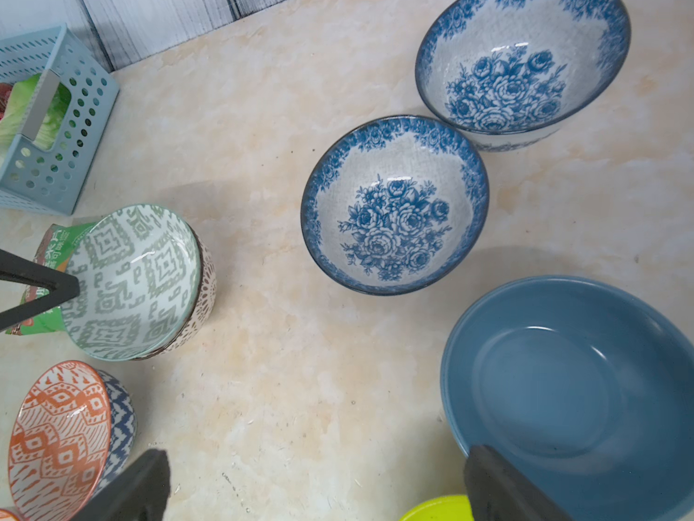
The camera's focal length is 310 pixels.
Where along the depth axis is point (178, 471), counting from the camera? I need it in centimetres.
24.6 centimetres

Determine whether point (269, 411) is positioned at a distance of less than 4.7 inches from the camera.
No

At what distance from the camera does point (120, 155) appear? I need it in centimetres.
38.1 centimetres

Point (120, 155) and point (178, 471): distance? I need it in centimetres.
35.9 centimetres

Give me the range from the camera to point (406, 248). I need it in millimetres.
251 millimetres

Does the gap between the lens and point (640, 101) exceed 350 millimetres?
No

